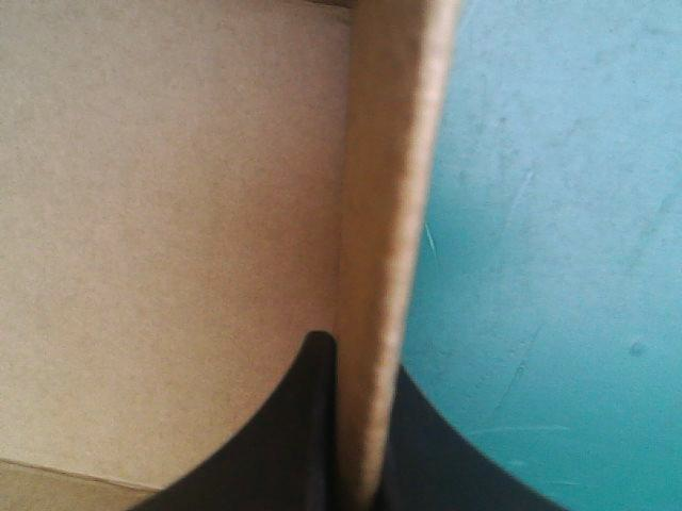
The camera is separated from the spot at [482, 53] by 15.5 centimeters.
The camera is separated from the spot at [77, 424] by 19.4 centimeters.
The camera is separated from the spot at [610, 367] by 17.4 centimeters.
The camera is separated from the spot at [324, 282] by 17.2 centimeters.
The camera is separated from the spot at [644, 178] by 15.9 centimeters.
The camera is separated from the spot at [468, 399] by 18.1 centimeters.
